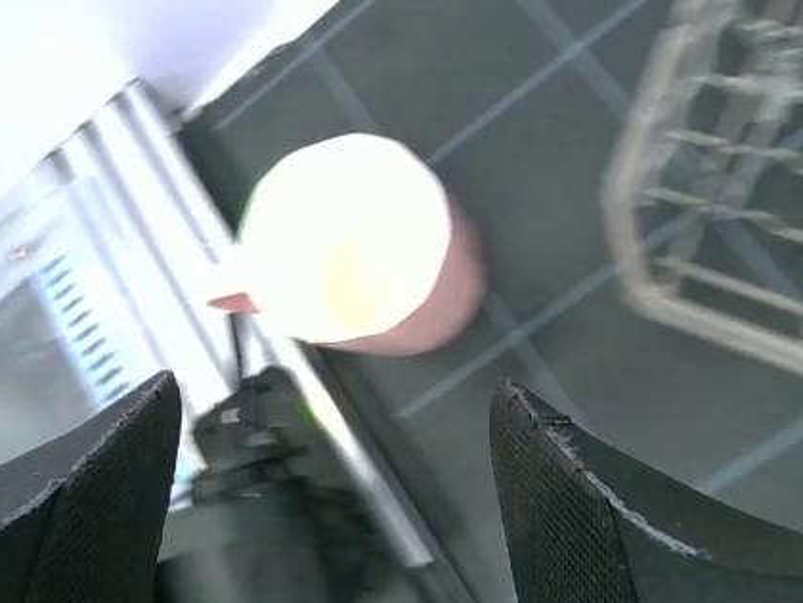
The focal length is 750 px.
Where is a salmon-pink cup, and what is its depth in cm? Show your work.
Location: (354, 257)
Endpoints: (325, 345), (406, 149)
Apparent size = √((406 - 325)² + (345 - 149)²) = 212 px
Real size ≈ 8.0 cm
Distance = focal length · real size / apparent size = 750 · 8.0 / 212 = 28.3 cm
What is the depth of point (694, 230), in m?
0.344
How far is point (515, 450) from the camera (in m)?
0.131
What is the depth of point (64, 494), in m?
0.089
